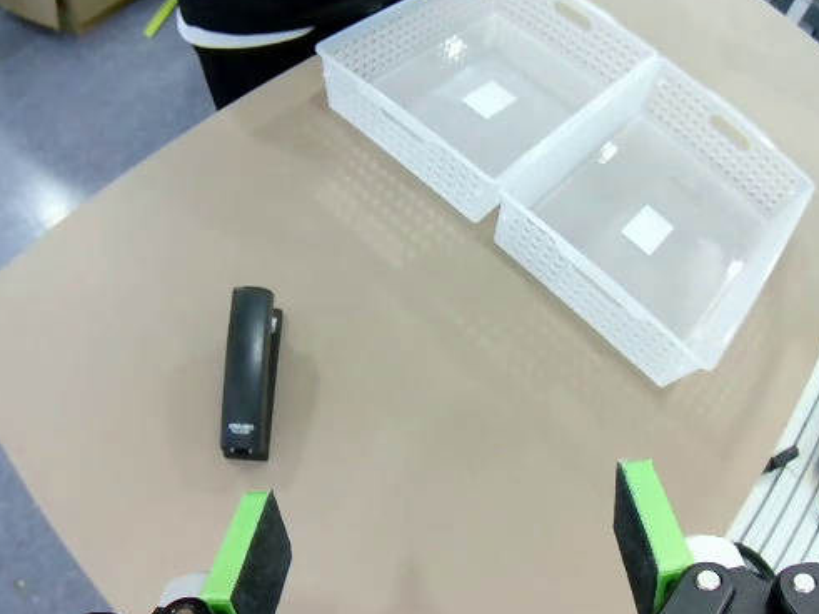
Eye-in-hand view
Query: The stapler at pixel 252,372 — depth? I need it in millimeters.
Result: About 398 millimeters.
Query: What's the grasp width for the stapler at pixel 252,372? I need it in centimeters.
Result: About 3.7 centimeters.
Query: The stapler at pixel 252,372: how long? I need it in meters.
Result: About 0.118 meters.
